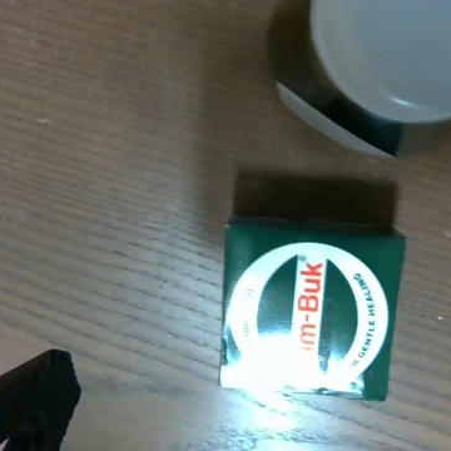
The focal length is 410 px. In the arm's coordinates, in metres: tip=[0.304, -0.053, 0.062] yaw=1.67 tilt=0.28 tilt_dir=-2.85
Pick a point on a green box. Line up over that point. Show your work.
Green box: pixel (312, 271)
Spot straight below the gripper: (264, 298)
Gap right in the image: about 0.016 m
Gap up in the image: about 0.010 m
Image right, in the arm's axes = (cos(yaw), sin(yaw)) = (cos(1.67), sin(1.67)) = (-0.099, 0.995)
Image up, in the arm's axes = (-sin(yaw), cos(yaw)) = (-0.995, -0.099)
Move = gap right * image right + gap up * image up = 0.016 * (-0.099, 0.995) + 0.010 * (-0.995, -0.099) = (-0.012, 0.015) m
New position = tip + move = (0.304, -0.053) + (-0.012, 0.015) = (0.292, -0.038) m
Length of the move = sqrt((-0.012)^2 + 0.015^2) = 0.019 m
Lined up before moving (within 0.02 m)? 0.019 < 0.02, so yes
